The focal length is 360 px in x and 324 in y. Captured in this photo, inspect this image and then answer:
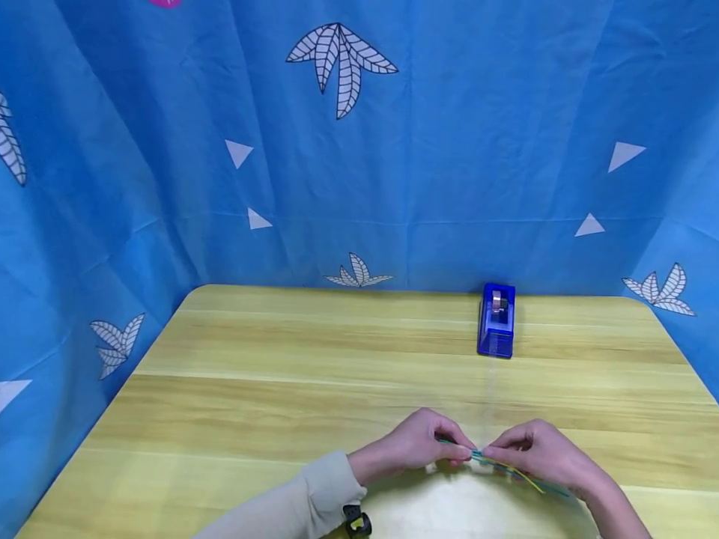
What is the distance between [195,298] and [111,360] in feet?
0.682

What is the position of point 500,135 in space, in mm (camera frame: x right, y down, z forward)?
(215, -225, 541)

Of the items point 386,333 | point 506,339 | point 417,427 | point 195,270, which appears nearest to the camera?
point 417,427

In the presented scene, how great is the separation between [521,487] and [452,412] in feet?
0.472

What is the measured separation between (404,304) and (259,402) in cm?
35.0

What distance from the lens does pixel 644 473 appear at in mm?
489

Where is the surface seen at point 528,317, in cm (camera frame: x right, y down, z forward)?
(35.2, 11.0, 73.8)

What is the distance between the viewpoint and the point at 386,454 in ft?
1.465

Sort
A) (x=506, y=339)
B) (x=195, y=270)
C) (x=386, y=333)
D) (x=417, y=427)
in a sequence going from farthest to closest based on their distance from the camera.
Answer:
(x=195, y=270), (x=386, y=333), (x=506, y=339), (x=417, y=427)

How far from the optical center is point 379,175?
0.594 metres

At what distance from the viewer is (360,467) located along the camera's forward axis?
0.437 metres

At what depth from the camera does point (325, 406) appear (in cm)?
60.4

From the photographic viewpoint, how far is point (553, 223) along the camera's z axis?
25.23 inches

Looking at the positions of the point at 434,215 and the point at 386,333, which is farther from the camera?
the point at 386,333

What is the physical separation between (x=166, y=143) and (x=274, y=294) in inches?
14.98

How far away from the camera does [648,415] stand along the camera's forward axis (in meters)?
0.552

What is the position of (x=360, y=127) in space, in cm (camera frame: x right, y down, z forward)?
(0.2, -23.8, 54.9)

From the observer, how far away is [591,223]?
2.087 feet

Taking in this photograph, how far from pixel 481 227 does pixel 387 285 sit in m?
0.249

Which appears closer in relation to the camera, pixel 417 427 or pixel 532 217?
pixel 417 427

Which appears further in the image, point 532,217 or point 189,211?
point 189,211

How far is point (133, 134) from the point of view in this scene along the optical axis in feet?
2.082

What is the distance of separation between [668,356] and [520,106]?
55.9 centimetres
